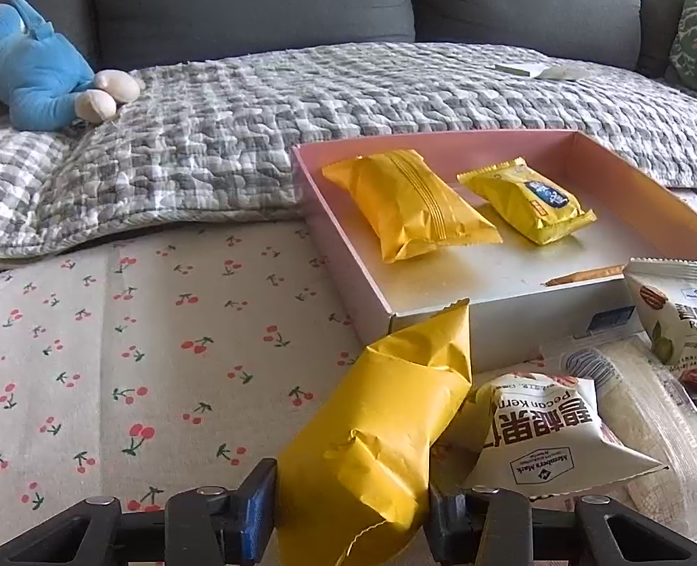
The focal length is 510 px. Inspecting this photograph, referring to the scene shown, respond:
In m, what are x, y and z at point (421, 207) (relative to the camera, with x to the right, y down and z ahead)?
(0.041, -0.044, 0.286)

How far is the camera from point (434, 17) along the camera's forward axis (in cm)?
86.7

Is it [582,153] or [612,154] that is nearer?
[612,154]

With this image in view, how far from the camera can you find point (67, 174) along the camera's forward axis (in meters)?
0.383

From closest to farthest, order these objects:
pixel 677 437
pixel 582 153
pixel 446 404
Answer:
pixel 446 404, pixel 677 437, pixel 582 153

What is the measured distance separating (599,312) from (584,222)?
117mm

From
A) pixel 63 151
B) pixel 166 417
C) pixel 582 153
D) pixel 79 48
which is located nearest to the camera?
pixel 166 417

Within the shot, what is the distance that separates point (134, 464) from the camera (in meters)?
0.192

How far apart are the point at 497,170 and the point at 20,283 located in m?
0.357

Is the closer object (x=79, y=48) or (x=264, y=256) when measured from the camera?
(x=264, y=256)

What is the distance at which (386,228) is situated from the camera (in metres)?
0.290

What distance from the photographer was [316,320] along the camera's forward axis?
276mm

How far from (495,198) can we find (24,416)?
1.057ft

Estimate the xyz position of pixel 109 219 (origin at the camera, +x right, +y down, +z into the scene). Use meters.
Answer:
(-0.171, -0.050, 0.334)

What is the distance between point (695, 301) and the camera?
0.203 metres

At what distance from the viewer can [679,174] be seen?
46.0 cm

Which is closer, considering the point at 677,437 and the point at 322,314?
the point at 677,437

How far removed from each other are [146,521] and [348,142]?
31.0cm

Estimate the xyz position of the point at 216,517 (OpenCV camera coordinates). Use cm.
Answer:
(-2.7, 4.6, 9.0)

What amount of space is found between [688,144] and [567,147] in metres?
0.224

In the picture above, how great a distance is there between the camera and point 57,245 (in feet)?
1.070

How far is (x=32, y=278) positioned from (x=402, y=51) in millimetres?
631

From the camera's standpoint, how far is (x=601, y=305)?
227 mm
